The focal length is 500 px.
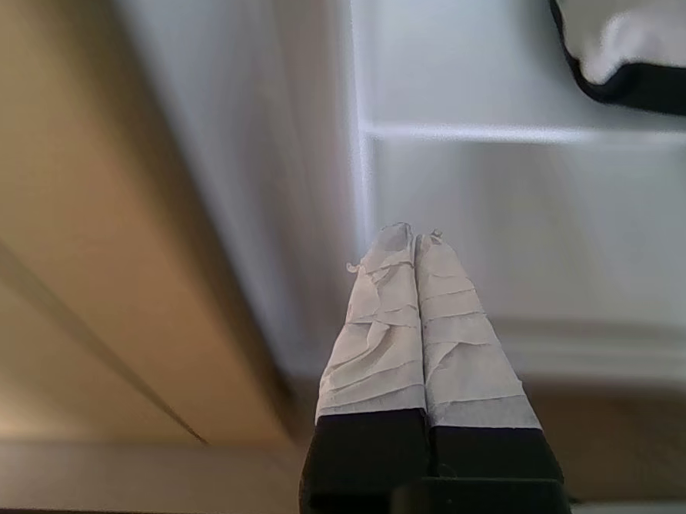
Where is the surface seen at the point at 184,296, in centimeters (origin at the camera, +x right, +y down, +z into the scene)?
(-13.2, 3.4, 42.4)

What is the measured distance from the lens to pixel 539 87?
0.561m

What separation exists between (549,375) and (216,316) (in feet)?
2.240

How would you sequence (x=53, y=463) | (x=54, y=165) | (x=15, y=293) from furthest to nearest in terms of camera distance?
1. (x=53, y=463)
2. (x=15, y=293)
3. (x=54, y=165)

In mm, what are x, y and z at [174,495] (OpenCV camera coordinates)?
(-280, 398, 838)

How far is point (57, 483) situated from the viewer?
861mm

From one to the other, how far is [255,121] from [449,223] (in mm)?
636

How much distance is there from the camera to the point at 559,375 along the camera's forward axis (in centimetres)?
89.3

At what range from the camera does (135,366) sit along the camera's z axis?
1.841 feet

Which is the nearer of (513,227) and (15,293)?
(15,293)

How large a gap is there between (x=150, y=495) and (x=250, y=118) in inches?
27.96

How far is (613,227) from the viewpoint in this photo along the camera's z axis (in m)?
0.974

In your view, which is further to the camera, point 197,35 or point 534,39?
point 534,39

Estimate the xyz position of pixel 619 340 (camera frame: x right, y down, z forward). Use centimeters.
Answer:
(49.2, 15.0, 87.7)

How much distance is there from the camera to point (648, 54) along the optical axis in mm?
474

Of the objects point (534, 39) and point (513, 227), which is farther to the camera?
point (513, 227)

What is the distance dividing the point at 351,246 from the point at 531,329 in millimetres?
483

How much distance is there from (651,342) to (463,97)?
620 mm

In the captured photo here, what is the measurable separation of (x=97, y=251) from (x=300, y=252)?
0.764ft

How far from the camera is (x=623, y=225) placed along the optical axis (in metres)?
0.975

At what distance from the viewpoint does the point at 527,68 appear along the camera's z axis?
57.0 centimetres

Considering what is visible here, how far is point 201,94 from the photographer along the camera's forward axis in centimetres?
38.7

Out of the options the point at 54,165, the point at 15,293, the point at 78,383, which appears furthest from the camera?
the point at 78,383
